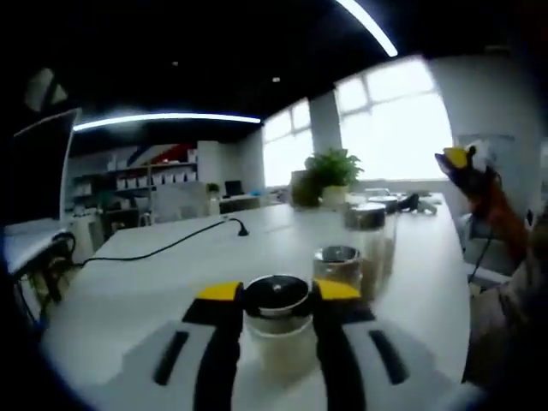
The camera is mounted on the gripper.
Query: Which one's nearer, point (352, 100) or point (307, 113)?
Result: point (352, 100)
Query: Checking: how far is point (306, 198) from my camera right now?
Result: The depth is 1.21m.
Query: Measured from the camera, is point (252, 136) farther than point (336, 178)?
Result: Yes.
